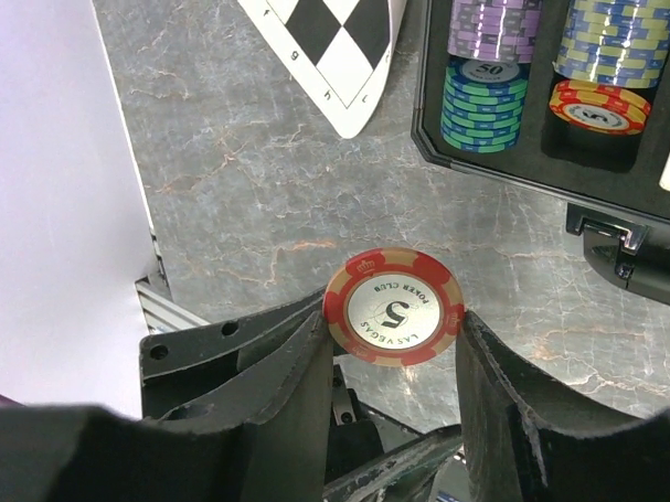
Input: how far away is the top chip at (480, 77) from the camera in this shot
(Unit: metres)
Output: about 0.209 m
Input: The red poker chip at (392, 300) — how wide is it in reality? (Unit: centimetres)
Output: about 3.9 cm
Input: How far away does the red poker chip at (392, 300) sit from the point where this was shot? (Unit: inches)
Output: about 5.2 in
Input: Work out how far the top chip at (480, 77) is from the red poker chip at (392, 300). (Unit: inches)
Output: about 5.0 in
